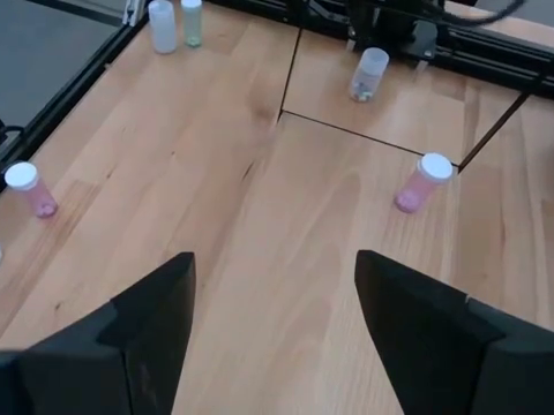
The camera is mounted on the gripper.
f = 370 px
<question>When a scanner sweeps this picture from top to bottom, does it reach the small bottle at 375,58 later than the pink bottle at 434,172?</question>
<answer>no</answer>
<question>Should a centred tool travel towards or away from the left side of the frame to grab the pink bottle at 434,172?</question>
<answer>away from</answer>
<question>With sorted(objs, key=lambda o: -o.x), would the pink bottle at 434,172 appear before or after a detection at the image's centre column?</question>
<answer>before</answer>
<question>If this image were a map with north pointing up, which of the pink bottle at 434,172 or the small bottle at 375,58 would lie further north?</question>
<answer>the small bottle</answer>
